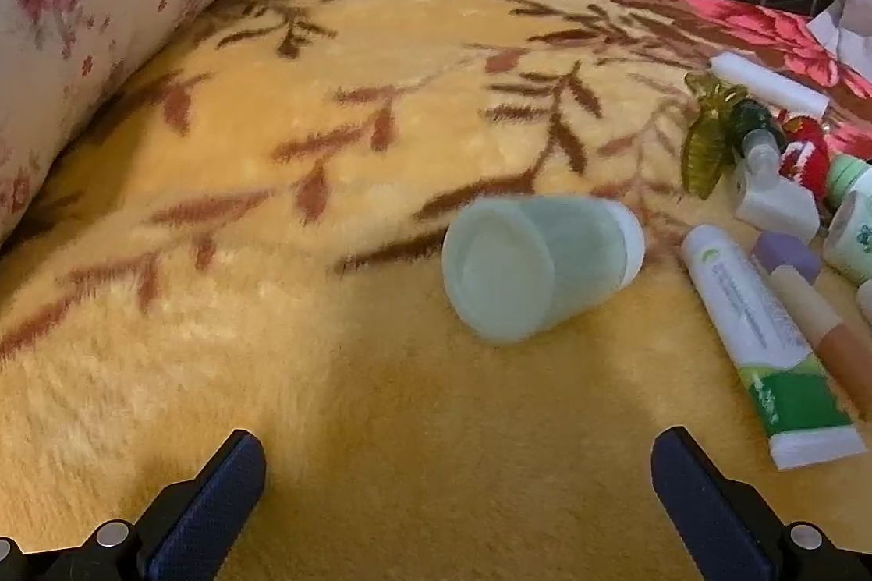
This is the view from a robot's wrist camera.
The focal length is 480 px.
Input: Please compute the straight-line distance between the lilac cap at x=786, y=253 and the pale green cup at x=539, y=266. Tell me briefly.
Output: Looks like 0.152 m.
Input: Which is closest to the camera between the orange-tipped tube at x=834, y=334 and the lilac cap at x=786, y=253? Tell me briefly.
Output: Looks like the orange-tipped tube.
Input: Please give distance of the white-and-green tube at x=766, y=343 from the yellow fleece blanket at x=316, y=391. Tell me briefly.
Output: Approximately 0.141 m.
